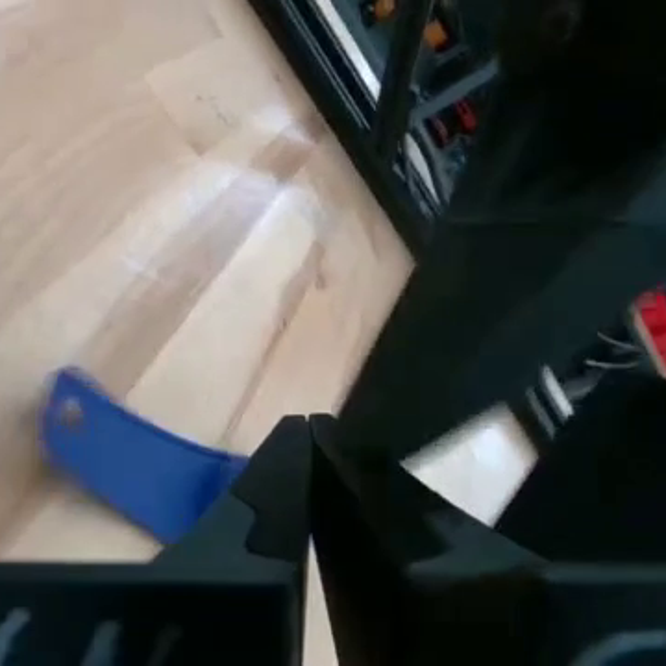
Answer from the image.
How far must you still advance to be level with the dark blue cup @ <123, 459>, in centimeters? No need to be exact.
7 cm

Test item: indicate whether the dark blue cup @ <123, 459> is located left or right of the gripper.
left

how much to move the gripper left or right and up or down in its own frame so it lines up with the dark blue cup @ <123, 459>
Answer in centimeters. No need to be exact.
5 cm left, 5 cm down

